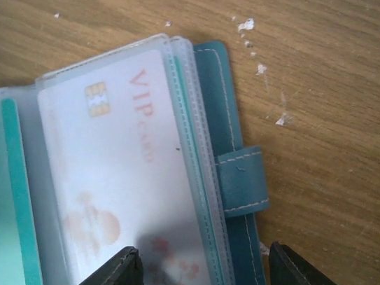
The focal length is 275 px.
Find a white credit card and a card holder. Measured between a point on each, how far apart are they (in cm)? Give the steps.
White credit card: at (120, 174), depth ≈ 9.6 cm
Card holder: at (240, 180), depth ≈ 9.4 cm
Difference in the image plane ≈ 4.2 cm
Depth difference = 9.6 − 9.4 = 0.2 cm
Total distance = √(difference in the image plane² + depth difference²) = √(4.2² + 0.2²) = 4.2 cm
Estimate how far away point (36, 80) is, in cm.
11.8
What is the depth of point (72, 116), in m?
0.100
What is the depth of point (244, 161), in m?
0.095
